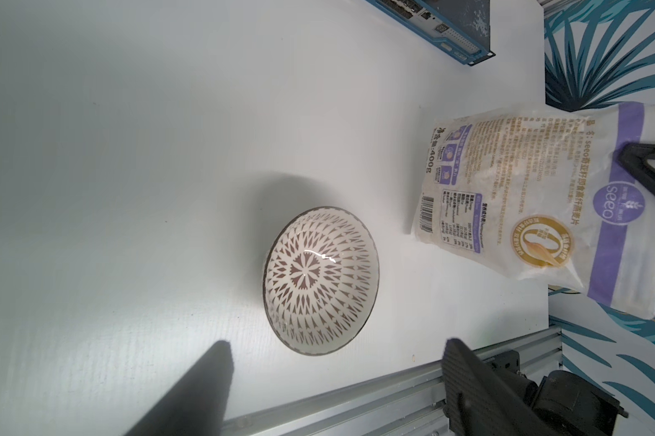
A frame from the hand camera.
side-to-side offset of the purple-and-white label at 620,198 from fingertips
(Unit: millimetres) 213mm to the right
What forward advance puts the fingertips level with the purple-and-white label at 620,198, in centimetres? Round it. 12cm
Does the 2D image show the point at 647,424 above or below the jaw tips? Below
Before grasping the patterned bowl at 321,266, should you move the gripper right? Nope
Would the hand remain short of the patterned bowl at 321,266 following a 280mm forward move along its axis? Nope
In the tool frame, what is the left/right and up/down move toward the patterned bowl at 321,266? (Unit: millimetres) 14mm to the left, then 103mm down
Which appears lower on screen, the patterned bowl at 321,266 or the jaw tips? The jaw tips
